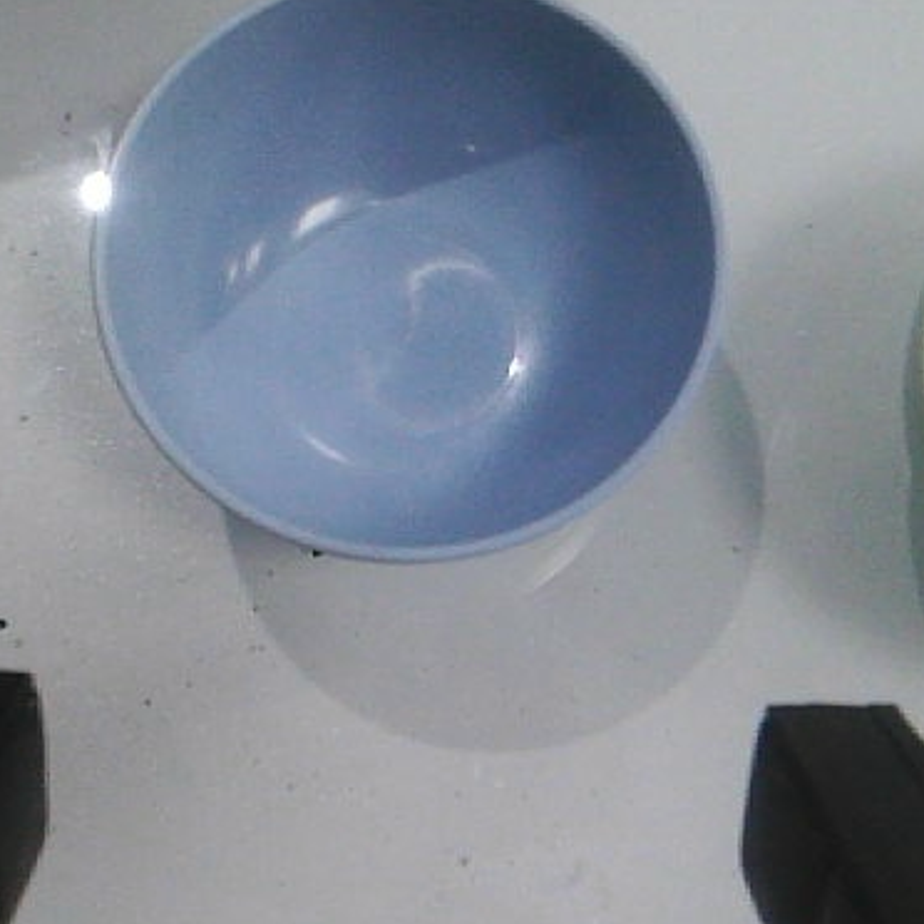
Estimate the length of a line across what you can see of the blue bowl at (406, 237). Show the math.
True size ≈ 13.1 cm
Opposite edges: (95, 267), (719, 267)
Size in the image = 719 − 95 = 624 px
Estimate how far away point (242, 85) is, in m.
0.279
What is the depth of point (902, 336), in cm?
31.2
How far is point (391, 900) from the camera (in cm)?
28.2
